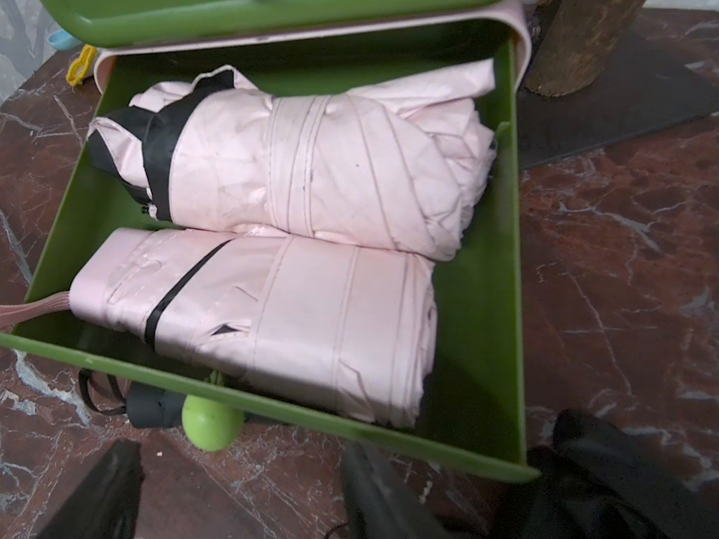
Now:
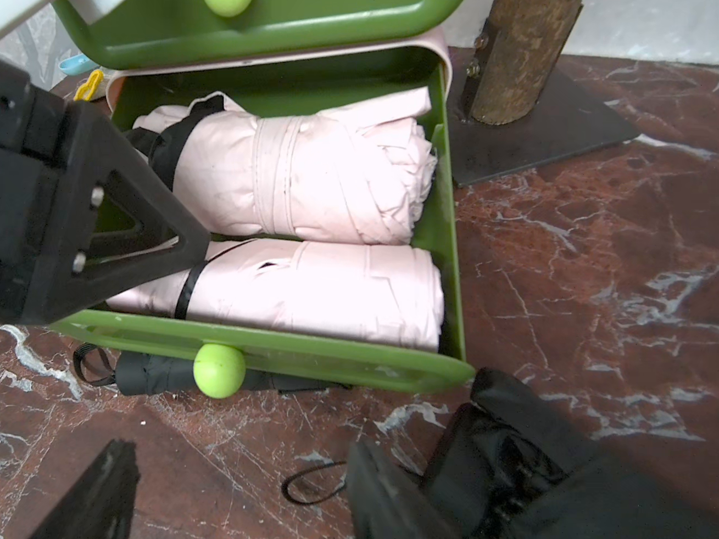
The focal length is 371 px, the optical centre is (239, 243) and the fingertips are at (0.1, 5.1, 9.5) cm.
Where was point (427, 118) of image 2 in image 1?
[488, 99]
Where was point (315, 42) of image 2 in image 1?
[353, 14]
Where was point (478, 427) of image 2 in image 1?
[567, 487]
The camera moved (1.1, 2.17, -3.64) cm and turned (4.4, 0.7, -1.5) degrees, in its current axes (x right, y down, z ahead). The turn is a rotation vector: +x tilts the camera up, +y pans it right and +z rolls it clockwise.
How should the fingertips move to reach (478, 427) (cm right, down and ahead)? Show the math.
Match in image 1: (567, 487)
Lens distortion: small
Without the rotation = (567, 487) rotated by (-4.4, -0.7, 1.5) degrees = (570, 536)
Shift in y = 536 - 427 = 109 px
Pixels from centre = 536 - 243 = 293 px
Depth = (focal length * move down - pixels from centre * move ahead) / shift = (371 * 2.17 - 293 * (-3.64)) / 109 = (805.07 - (-1066.52)) / 109 = 1871.59 / 109 = 17.2 cm
Right of the camera ≈ 11.2 cm
Down from the camera ≈ 8.0 cm
From the fingertips = (right, down, depth) - fingertips = (11.2, 8.0, 17.2) - (0.1, 5.1, 9.5) = (11.1, 2.9, 7.7) cm
Between the fingers? no
